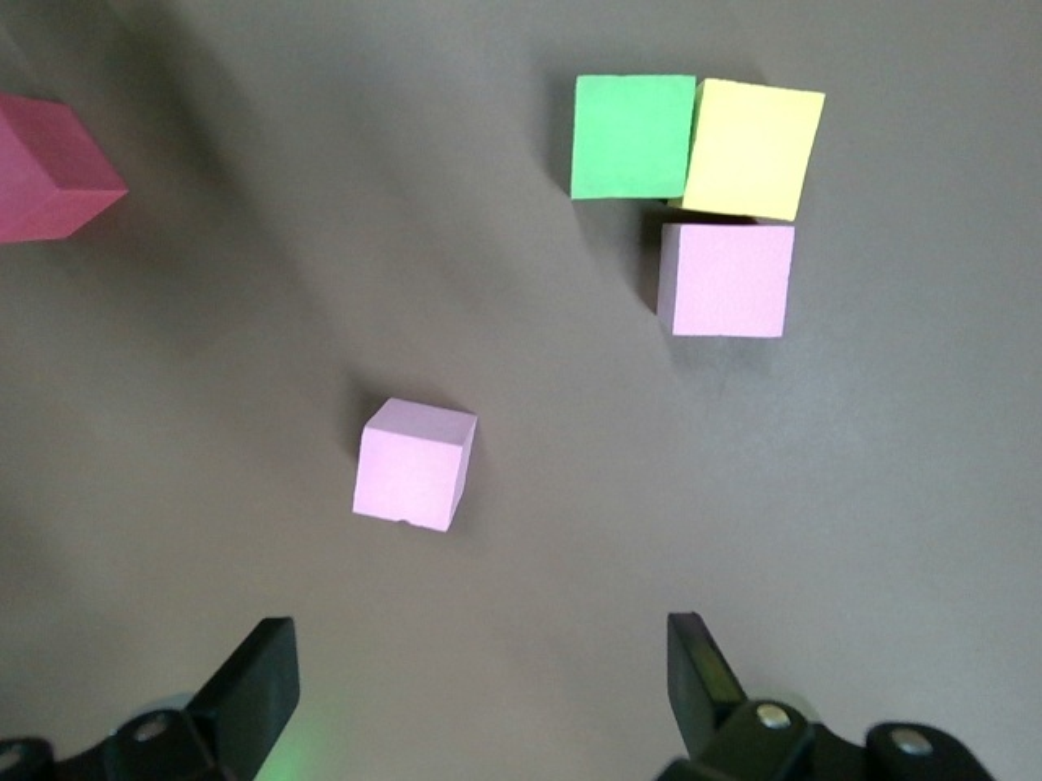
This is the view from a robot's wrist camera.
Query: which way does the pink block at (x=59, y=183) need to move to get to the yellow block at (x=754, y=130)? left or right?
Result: right
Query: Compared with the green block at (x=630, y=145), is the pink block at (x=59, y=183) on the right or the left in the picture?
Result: left
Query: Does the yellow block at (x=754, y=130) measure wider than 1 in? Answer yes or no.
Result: yes
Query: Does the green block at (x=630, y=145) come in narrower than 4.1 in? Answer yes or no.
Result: yes
